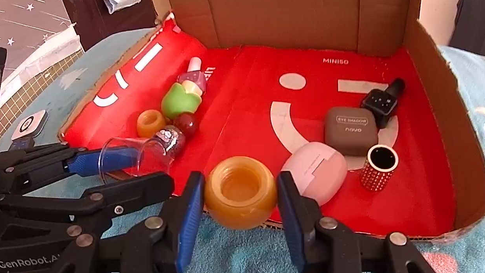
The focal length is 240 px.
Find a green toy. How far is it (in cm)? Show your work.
Pixel: (176, 102)
Edges: (169, 118), (187, 92)
Size in the image = √((187 − 169)² + (118 − 92)²) = 32 px
Real size ≈ 3.3 cm
Distance from the camera = focal length × real size ÷ size in the image = 240 × 3.3 ÷ 32 = 24.8 cm
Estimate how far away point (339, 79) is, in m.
0.269
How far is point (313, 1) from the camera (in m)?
0.271
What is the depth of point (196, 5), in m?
0.323
